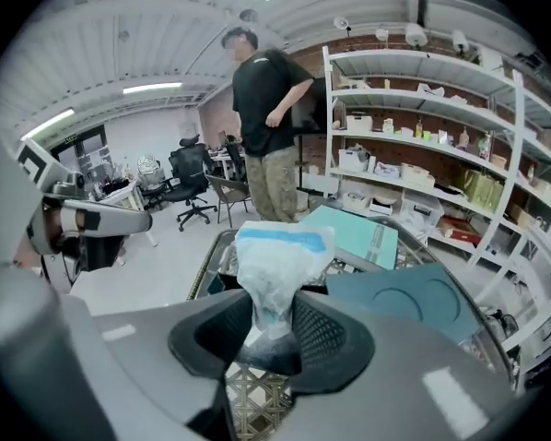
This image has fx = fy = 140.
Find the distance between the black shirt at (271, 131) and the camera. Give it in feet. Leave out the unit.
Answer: 2.7
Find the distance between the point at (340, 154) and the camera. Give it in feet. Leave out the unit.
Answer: 4.4
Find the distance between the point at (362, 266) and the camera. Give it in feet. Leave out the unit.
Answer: 0.9
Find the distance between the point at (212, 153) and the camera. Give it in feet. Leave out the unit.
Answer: 10.4
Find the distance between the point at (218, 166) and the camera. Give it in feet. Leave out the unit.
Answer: 11.3
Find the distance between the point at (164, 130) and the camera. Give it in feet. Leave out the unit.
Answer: 10.7
